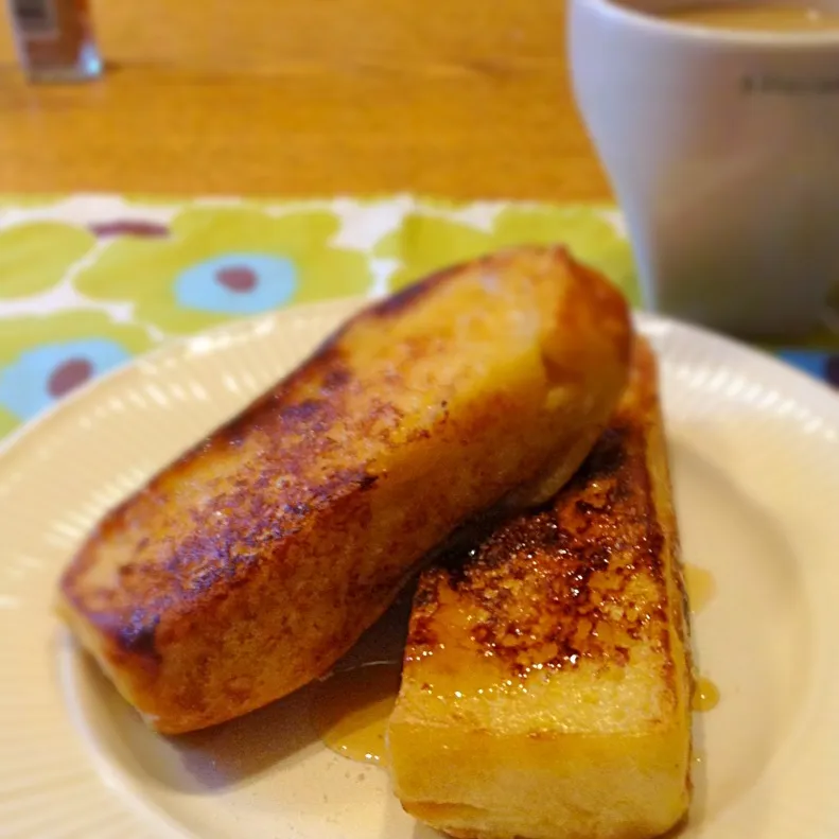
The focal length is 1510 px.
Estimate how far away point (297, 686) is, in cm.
26.7
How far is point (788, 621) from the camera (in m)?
0.28
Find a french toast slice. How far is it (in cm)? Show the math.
Position in the image: (347, 485)
Edge pixels: (105, 671), (610, 285)
Size in pixels = sqrt((610 - 105)^2 + (671 - 285)^2) = 636 px
Real size: about 11.5 cm
Depth = focal length * real size / size in pixels = 1510 * 11.5 / 636 = 27.3 cm
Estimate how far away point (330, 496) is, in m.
0.26
